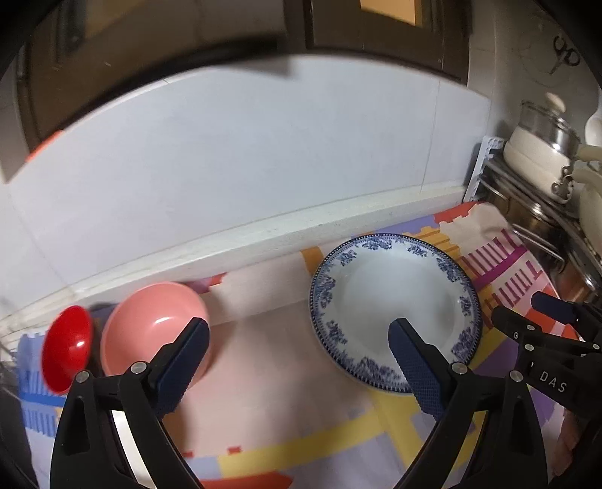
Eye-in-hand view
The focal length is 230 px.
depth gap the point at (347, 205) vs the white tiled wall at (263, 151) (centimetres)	8.4
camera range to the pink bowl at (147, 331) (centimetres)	21.1
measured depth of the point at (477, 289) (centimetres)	24.9
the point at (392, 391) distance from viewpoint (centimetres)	17.0
